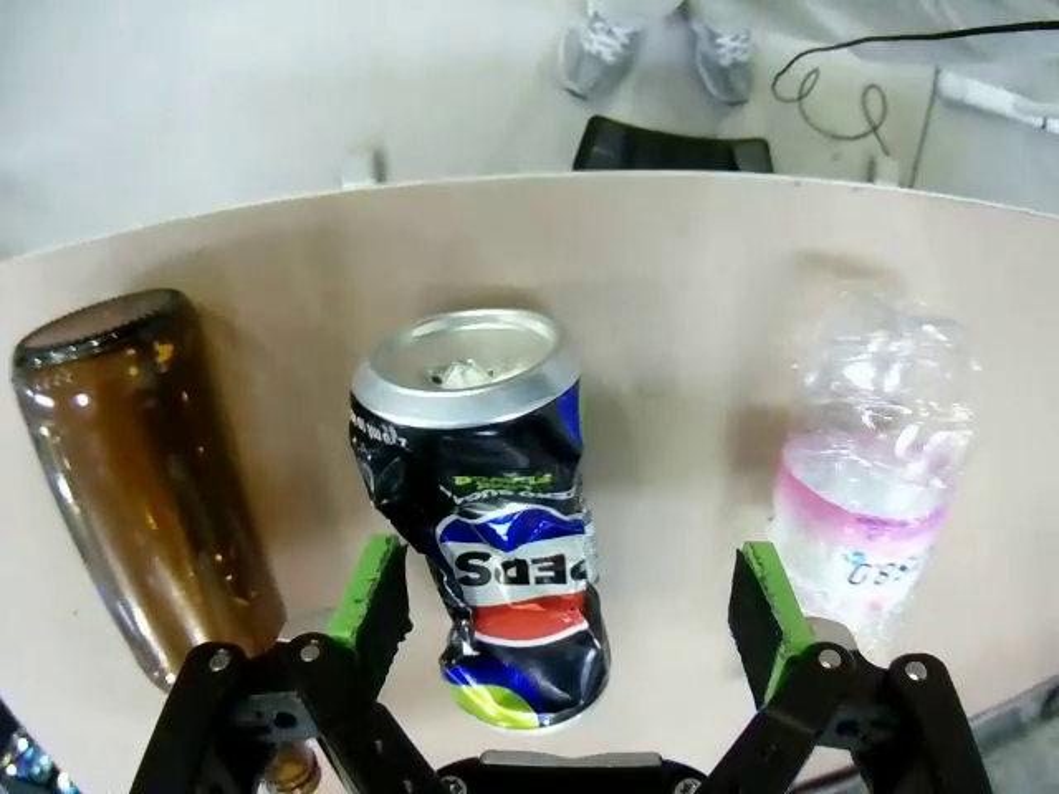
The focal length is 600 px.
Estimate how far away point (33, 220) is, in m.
0.85
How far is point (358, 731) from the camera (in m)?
0.08
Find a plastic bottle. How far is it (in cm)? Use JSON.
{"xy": [869, 480], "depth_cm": 13.4}
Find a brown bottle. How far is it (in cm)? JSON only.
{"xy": [141, 480], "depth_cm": 12.2}
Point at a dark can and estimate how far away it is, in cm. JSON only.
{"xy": [488, 498], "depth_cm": 13.0}
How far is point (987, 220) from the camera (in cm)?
15.1
